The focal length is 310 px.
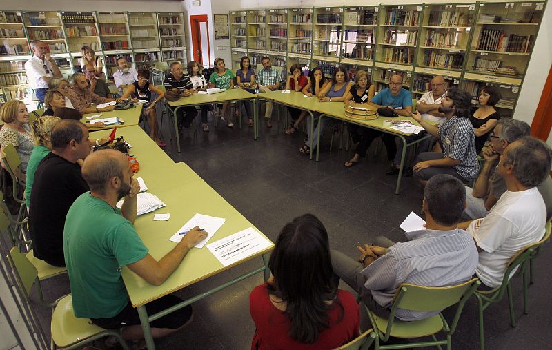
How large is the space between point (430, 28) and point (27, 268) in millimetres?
7027

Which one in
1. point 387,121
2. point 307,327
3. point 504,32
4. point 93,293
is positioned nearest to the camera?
point 307,327

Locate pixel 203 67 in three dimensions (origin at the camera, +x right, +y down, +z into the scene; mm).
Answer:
(-2113, -3124, 9109)

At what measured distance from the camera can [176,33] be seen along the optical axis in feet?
36.9

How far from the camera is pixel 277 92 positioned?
606 centimetres

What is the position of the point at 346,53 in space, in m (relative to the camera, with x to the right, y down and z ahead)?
(1.68, -2.89, 7.46)

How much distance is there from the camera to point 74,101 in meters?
4.55

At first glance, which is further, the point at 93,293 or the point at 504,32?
the point at 504,32

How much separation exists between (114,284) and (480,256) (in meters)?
2.07

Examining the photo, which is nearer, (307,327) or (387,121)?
(307,327)

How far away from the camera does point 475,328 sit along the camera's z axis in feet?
7.14

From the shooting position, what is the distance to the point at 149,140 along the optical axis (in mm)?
3533

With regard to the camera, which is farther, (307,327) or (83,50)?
(83,50)

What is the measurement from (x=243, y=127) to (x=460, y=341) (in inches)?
209

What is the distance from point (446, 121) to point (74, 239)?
3531 millimetres

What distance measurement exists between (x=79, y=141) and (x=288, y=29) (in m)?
7.76

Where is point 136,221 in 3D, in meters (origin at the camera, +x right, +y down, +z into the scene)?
(-0.90, 0.30, 2.02)

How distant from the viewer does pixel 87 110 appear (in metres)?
4.56

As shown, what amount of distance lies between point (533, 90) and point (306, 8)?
5492 millimetres

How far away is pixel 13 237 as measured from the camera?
231 cm

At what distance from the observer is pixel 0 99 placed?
772cm

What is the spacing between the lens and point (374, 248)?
204 cm

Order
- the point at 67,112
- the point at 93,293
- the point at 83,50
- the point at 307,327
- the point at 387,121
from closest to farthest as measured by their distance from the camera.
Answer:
the point at 307,327, the point at 93,293, the point at 67,112, the point at 387,121, the point at 83,50
